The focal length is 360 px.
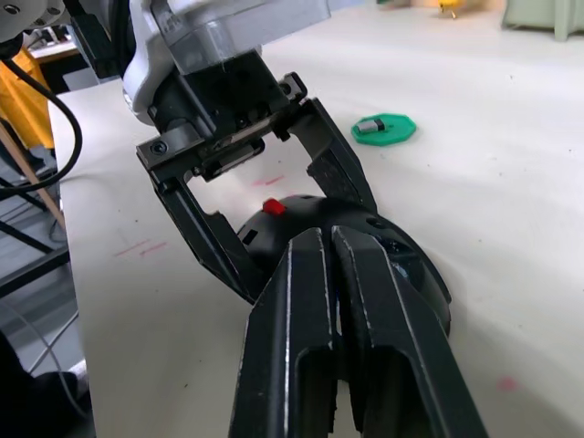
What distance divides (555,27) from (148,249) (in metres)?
0.45

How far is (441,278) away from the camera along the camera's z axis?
0.14m

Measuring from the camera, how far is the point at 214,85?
0.14 meters

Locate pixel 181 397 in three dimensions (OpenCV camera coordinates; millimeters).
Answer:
(-41, 70, 136)

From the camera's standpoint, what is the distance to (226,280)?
0.14 metres

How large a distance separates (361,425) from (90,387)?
0.13 m

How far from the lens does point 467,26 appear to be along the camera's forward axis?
1.519 feet

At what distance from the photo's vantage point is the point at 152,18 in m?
0.11

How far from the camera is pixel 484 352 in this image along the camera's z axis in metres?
0.12

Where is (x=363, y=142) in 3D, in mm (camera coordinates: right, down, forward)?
(57, -56, 264)

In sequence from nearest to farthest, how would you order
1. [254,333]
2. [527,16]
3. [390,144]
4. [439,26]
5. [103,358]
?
[254,333]
[103,358]
[390,144]
[527,16]
[439,26]

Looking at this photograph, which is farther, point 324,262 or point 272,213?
point 272,213

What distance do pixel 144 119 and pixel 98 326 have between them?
10.4 centimetres

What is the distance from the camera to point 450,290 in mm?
149

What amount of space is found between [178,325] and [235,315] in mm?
28

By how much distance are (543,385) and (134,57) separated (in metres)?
0.19

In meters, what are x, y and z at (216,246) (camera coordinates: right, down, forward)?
(-0.028, 0.012, 0.141)

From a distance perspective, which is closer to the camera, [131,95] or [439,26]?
[131,95]

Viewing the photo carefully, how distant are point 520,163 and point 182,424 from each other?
22.5cm

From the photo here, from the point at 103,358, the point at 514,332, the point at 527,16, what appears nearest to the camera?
the point at 514,332

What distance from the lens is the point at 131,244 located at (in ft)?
0.74

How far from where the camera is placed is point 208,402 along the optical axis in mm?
132

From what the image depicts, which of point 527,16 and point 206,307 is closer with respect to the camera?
point 206,307
